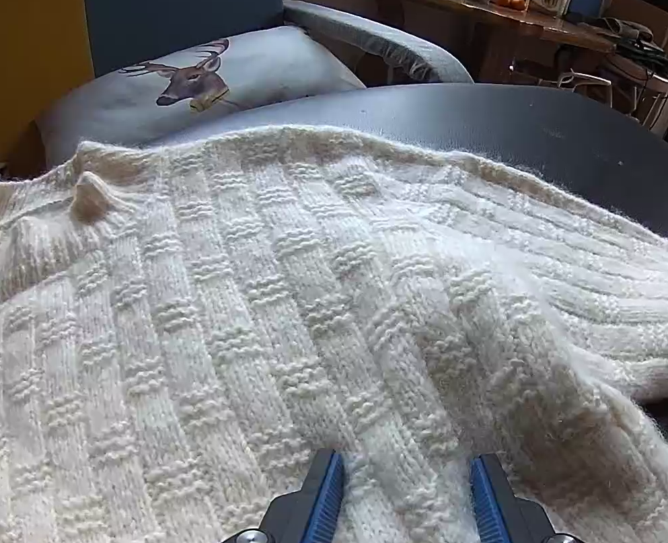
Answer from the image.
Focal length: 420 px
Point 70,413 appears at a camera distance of 11.3 centimeters.
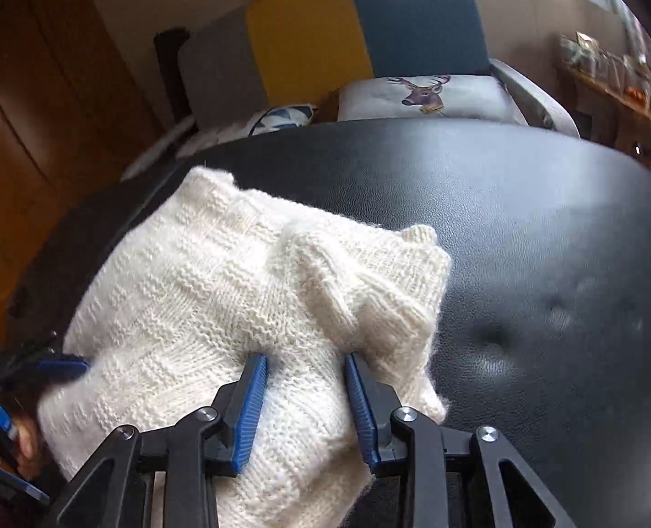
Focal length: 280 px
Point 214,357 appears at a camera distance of 11.3 centimeters.
